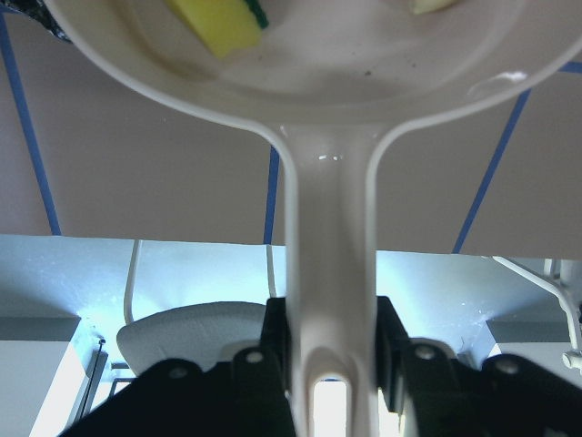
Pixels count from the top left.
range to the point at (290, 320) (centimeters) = 14.1
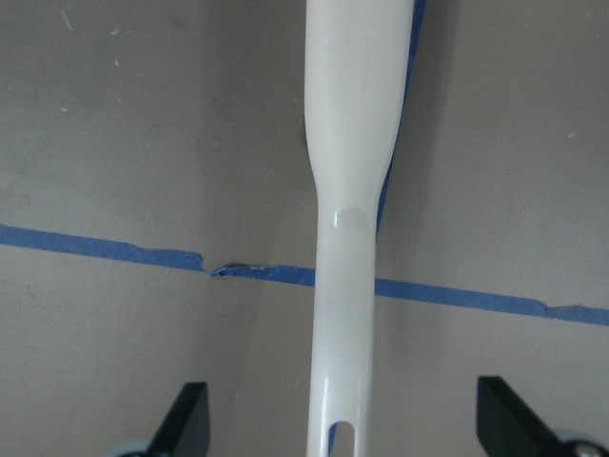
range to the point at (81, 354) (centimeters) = 24.2
